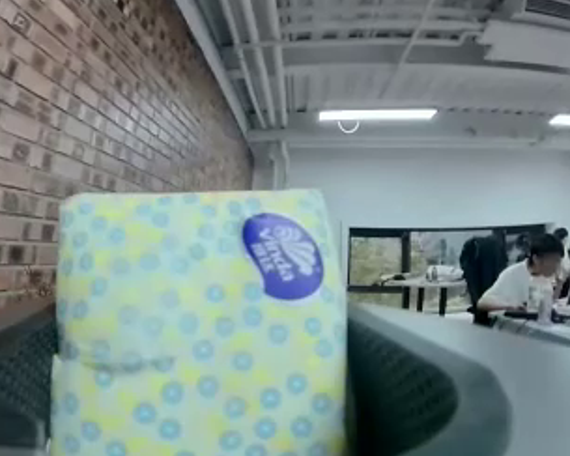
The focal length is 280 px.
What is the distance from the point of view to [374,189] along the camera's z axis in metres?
4.01

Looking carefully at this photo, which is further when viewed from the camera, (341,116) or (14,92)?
(341,116)

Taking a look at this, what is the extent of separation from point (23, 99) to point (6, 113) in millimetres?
61

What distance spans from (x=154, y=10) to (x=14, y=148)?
0.98 meters

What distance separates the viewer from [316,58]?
233.6 centimetres

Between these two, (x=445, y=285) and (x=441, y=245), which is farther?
(x=441, y=245)

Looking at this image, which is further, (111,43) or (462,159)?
(462,159)

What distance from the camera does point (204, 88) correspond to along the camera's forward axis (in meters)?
1.75

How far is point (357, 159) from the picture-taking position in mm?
4012

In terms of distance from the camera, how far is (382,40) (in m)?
2.07

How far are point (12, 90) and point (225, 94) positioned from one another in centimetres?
211.6

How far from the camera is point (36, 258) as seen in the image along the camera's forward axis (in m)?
0.54

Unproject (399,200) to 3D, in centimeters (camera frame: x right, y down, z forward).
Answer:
(159.1, -33.4, 399.2)

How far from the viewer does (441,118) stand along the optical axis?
3476 millimetres

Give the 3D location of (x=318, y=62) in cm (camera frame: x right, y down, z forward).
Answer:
(37.5, -147.6, 234.0)

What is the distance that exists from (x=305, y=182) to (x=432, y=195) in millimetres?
1791

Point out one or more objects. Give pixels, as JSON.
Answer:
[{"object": "tissue pack", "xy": [191, 342]}]

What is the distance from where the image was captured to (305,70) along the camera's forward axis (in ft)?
7.98
